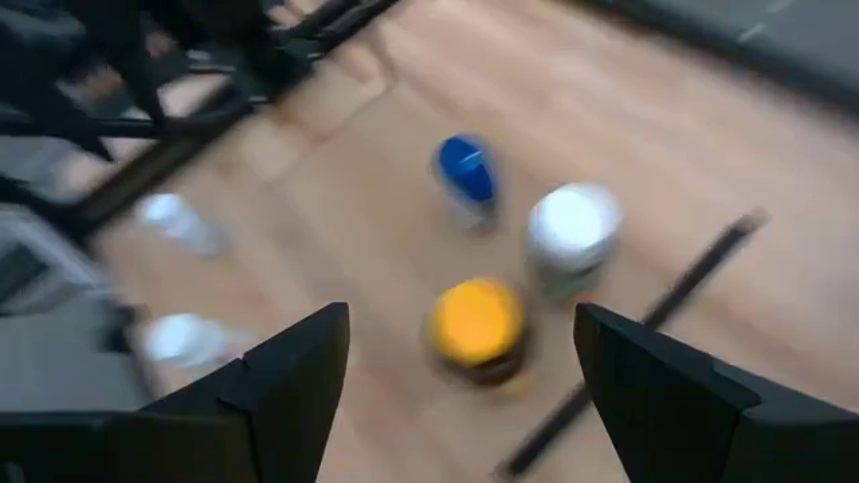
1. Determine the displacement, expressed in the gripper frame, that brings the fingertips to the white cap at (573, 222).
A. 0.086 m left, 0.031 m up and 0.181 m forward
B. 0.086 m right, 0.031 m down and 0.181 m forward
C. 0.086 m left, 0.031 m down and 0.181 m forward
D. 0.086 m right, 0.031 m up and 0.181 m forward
B. 0.086 m right, 0.031 m down and 0.181 m forward
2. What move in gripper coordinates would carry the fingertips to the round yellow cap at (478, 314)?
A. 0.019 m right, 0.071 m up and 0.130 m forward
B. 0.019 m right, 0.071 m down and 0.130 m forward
B. 0.019 m right, 0.071 m down and 0.130 m forward
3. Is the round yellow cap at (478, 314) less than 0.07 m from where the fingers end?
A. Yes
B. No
B. No
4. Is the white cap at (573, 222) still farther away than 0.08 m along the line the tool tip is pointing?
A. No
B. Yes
B. Yes
